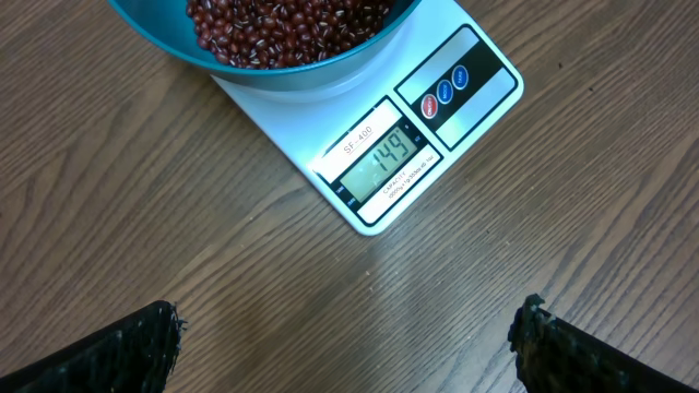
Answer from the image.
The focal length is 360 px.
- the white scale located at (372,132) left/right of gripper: right
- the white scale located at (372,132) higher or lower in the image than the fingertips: higher
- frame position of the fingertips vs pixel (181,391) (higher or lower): higher
